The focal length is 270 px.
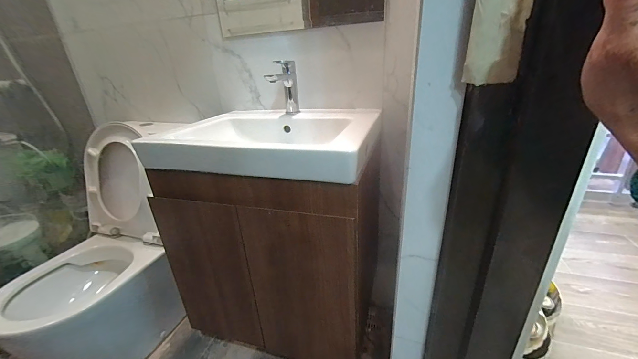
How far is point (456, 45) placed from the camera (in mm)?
274

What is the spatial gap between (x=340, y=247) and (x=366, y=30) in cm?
60.7

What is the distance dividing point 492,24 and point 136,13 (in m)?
1.178

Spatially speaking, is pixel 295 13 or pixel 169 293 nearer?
pixel 169 293

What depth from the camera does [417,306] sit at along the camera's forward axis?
0.421m

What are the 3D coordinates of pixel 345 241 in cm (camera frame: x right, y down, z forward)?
(5.4, 12.8, 56.1)

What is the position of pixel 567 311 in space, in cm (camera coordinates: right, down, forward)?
(98.2, 52.2, 106.9)

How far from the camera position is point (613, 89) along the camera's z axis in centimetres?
16.9

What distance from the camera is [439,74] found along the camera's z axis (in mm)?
289

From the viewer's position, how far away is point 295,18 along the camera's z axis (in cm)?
194.8

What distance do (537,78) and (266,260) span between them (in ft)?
1.960

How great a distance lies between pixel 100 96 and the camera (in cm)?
119.5

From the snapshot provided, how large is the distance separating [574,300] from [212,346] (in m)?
1.454

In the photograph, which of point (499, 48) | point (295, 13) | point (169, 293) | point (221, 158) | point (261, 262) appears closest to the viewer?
point (499, 48)

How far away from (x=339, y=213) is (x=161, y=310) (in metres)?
0.917

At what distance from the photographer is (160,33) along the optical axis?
0.977 m

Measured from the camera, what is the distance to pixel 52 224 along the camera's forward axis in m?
1.213

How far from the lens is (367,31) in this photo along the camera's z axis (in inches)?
30.35

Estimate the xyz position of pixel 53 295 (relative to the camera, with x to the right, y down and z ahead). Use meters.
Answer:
(-0.907, 0.395, 0.924)

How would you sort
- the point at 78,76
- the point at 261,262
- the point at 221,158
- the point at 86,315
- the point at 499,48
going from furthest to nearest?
the point at 78,76
the point at 86,315
the point at 261,262
the point at 221,158
the point at 499,48

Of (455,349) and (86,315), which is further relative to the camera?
(86,315)

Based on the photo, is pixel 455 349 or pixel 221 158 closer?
pixel 455 349

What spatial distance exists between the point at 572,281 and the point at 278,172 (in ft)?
4.831
